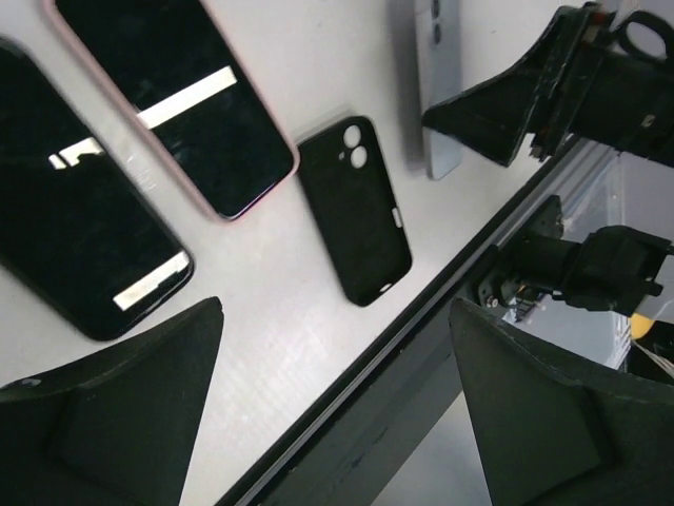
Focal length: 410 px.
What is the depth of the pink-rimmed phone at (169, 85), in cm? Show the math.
Physical span: about 7.3 cm
Edges: (128, 118), (226, 40)
Span in pixels = sqrt((226 - 128)^2 + (118 - 40)^2) = 125 px
Depth = focal length * physical span / span in pixels = 410 * 7.3 / 125 = 23.9 cm
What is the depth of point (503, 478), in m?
0.10
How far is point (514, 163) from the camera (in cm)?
48.1
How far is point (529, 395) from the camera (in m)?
0.09
